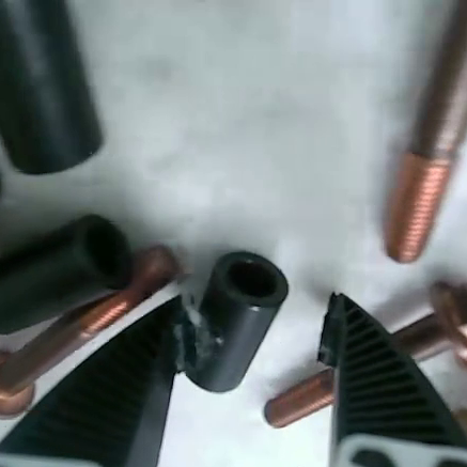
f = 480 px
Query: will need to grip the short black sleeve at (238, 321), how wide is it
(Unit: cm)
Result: 1.9 cm
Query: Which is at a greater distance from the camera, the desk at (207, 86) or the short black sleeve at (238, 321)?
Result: the short black sleeve
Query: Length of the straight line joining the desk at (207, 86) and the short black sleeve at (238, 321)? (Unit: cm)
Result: 5.7 cm
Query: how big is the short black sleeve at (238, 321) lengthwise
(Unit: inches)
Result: 1.7 in
